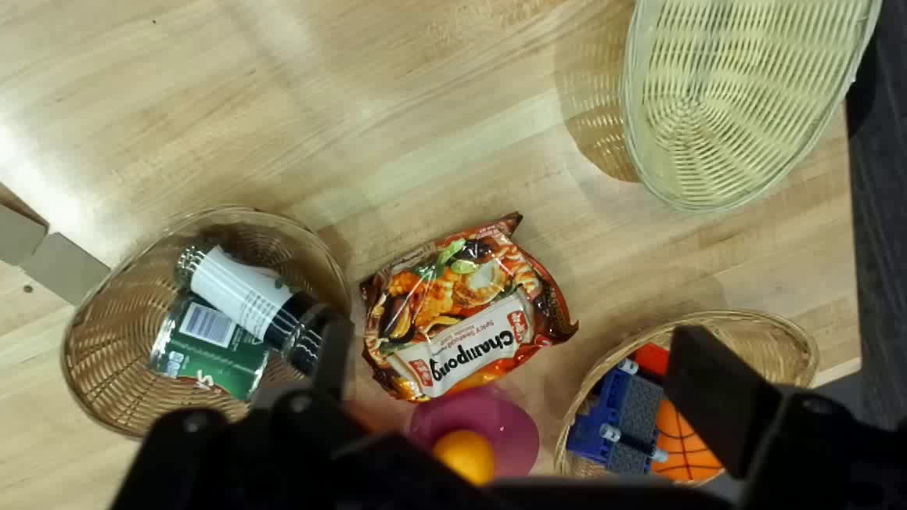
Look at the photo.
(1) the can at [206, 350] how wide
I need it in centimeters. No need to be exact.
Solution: About 5 centimeters.
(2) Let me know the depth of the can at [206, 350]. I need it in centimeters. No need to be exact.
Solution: 40 centimeters, roughly.
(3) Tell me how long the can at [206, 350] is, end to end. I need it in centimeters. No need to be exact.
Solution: I'd say 8 centimeters.
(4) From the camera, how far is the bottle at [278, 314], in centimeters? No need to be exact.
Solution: Around 38 centimeters.
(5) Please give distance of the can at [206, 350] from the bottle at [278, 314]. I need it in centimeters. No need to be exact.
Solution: Estimated: 6 centimeters.
